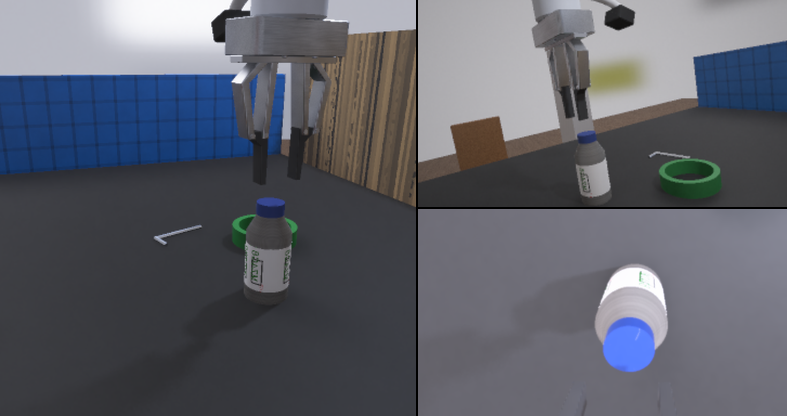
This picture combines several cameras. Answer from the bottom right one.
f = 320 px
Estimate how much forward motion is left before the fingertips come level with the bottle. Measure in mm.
Close to 39 millimeters.
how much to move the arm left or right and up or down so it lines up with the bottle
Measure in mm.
Move 4 millimeters right and 25 millimeters up to align with the bottle.
